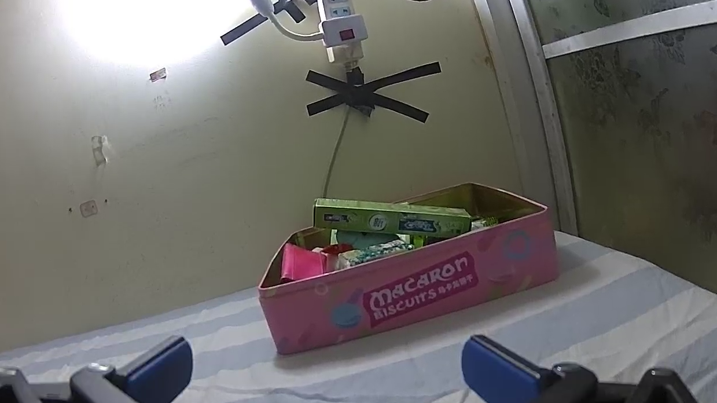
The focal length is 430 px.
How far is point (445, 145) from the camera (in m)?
0.675
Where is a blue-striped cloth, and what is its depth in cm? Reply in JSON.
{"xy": [384, 394], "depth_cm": 29.8}
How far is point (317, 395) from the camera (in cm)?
32.1
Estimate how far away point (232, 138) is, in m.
0.636
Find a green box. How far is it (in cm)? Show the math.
Location: (333, 214)
Opposite edges: (313, 212), (470, 224)
Apparent size = sqrt((470 - 313)^2 + (224 - 212)^2) = 157 px
True size ≈ 19.7 cm
Depth = focal length * true size / apparent size = 430 * 19.7 / 157 = 54.0 cm
